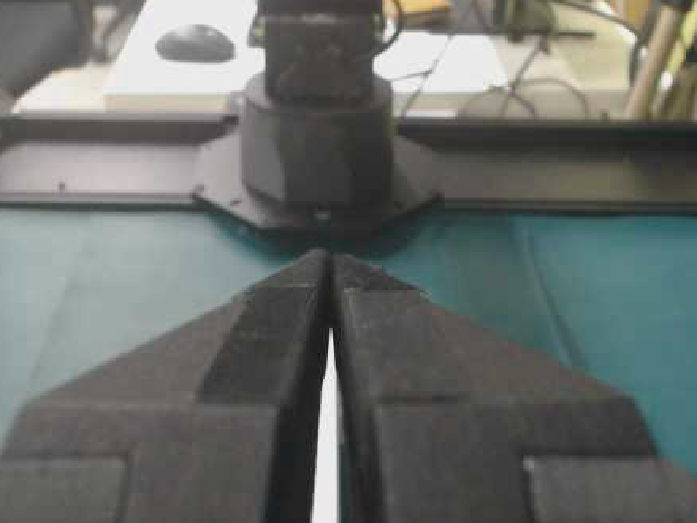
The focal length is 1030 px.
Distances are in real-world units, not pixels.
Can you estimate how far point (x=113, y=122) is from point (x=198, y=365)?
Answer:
Around 0.812 m.
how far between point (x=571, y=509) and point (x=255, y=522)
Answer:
roughly 0.024 m
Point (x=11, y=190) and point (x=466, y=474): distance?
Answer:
Somewhere around 0.761 m.
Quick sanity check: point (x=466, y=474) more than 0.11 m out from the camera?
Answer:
no
